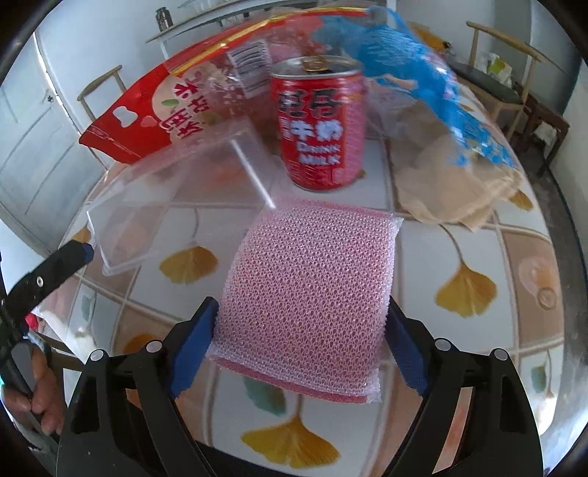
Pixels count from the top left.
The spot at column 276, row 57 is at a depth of 12.6 centimetres.
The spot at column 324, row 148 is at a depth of 14.1 centimetres.
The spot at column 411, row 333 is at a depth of 7.8 centimetres.
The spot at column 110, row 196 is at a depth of 20.7 centimetres.
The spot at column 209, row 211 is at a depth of 16.4 centimetres.
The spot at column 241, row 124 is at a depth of 18.2 centimetres.
